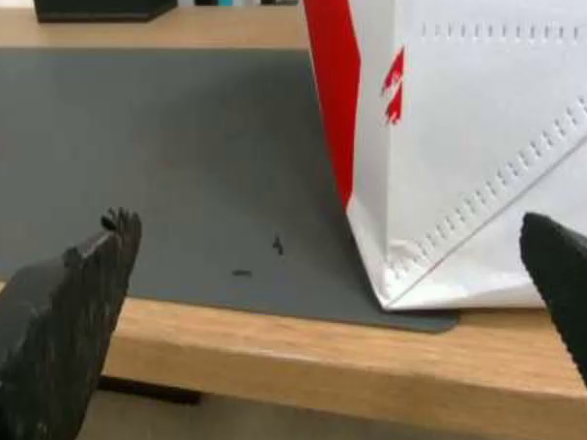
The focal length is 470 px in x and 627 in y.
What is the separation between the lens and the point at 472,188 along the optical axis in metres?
0.20

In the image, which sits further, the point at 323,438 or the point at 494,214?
the point at 323,438

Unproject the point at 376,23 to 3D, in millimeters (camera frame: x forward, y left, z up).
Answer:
(199, -35, 62)

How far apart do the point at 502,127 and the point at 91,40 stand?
64.2 centimetres

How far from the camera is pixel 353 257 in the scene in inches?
10.23

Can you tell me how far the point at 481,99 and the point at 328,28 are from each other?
76 millimetres

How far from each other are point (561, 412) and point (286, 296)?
5.00 inches

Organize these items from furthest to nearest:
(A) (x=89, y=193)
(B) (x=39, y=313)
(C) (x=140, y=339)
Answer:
(A) (x=89, y=193), (C) (x=140, y=339), (B) (x=39, y=313)

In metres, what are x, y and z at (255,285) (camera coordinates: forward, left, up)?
(0.247, 0.020, -0.026)

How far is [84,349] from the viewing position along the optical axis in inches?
3.89

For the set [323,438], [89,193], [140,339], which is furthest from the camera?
[323,438]

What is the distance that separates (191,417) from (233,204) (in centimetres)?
104.4

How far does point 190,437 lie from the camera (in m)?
1.20

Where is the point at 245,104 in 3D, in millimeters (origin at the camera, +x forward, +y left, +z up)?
(446, 46, 81)

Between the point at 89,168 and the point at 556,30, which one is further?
the point at 89,168

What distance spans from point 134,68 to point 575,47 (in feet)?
1.59

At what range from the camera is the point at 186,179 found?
1.111ft

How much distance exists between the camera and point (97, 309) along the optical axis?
0.345 ft

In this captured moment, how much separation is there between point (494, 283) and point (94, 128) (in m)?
0.35

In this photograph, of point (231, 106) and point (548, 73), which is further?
point (231, 106)

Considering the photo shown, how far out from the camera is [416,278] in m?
0.22

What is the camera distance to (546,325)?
215mm

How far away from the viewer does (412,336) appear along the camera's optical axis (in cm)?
21.5
